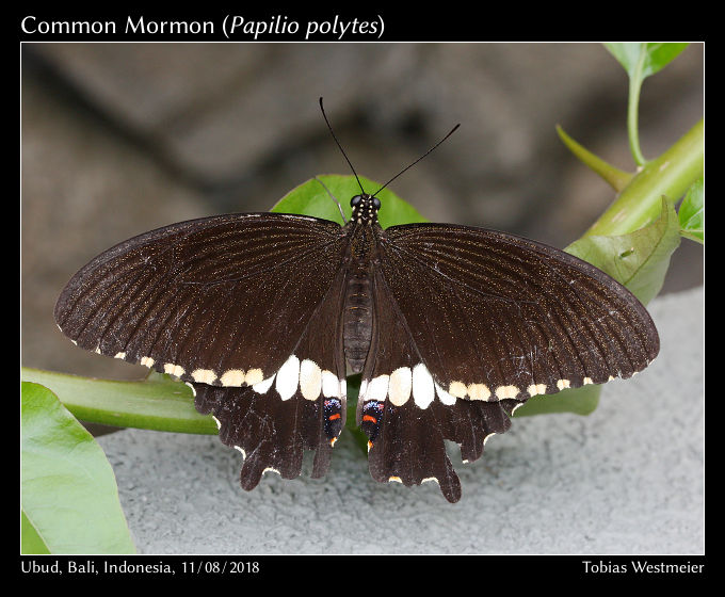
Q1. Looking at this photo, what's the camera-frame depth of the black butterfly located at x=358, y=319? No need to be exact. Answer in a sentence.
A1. It's about 181 millimeters away.

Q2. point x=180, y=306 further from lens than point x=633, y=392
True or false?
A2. false

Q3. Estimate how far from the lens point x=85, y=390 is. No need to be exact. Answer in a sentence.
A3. It's about 182 millimeters away.

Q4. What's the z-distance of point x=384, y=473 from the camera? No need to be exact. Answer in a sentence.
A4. The depth is 178 millimeters.

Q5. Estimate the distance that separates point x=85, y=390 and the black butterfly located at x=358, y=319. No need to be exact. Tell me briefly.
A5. Best guess: 43 millimeters.

